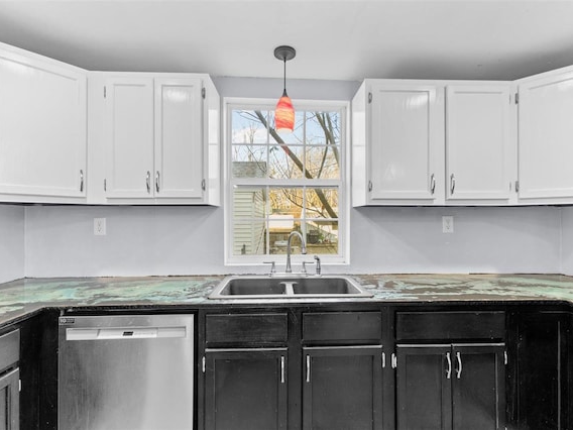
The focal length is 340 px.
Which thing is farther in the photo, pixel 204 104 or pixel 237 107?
pixel 237 107

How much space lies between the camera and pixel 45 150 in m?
1.90

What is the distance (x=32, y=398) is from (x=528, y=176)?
2.97 meters

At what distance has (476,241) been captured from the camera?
2521mm

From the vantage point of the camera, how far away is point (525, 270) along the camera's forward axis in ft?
8.31

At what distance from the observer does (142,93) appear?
6.78ft

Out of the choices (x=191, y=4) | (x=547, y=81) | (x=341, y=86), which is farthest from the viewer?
(x=341, y=86)

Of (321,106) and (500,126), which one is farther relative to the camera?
(321,106)

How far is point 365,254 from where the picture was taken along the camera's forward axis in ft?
8.15

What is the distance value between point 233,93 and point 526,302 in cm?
223

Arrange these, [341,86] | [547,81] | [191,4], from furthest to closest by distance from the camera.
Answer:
1. [341,86]
2. [547,81]
3. [191,4]

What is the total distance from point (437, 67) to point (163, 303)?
227 centimetres

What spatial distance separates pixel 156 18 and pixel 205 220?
1.26 metres

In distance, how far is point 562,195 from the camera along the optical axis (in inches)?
78.8

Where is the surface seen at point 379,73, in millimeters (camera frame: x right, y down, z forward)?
(663, -1006, 2396)

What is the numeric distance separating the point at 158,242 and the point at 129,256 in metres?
0.23

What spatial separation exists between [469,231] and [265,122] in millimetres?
1734

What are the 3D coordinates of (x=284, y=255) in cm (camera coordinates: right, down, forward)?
(-1, 30, 252)

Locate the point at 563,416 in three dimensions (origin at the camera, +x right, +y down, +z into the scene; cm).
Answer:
(141, 102, 171)

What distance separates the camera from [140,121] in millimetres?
2060

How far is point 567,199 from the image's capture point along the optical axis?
199 cm

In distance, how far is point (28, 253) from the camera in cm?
237

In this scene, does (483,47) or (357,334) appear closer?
(357,334)
